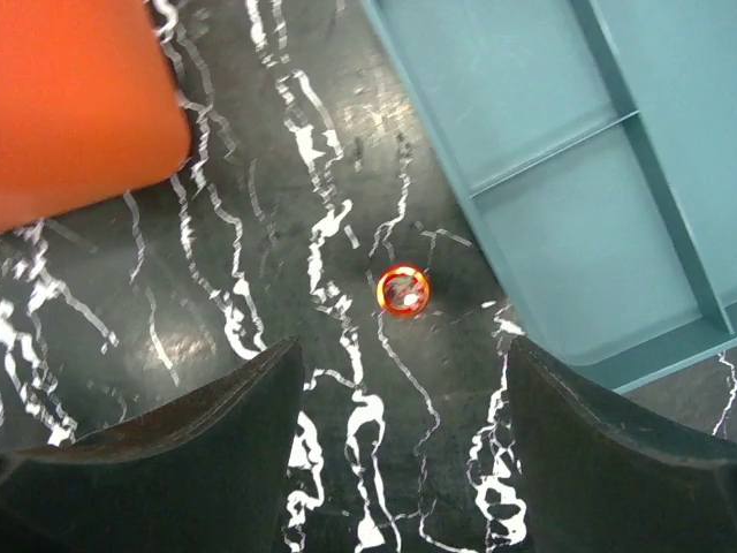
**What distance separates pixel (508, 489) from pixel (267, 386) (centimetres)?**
19.9

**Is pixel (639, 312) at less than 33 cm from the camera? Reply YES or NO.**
YES

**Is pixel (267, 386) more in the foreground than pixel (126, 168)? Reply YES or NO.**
YES

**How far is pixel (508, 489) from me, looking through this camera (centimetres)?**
26.1

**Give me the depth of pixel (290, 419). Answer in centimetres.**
13.4

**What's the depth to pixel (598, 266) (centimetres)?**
22.5

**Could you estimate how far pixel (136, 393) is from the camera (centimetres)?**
28.5

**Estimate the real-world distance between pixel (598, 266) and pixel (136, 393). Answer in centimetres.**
25.2

